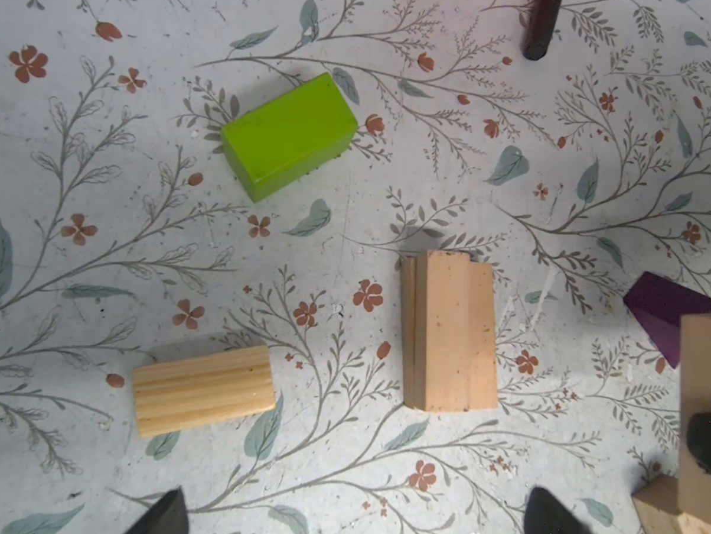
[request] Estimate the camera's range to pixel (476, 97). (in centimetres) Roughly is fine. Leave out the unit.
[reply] 26
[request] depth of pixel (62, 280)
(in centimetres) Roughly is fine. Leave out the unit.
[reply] 19
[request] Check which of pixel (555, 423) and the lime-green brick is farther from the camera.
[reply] pixel (555, 423)
